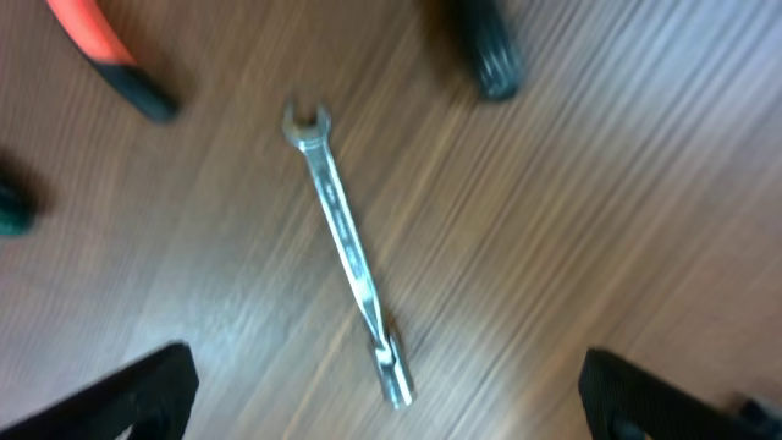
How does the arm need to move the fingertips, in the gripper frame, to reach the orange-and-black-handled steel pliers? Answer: Left 10.6cm, up 6.6cm, forward 8.3cm
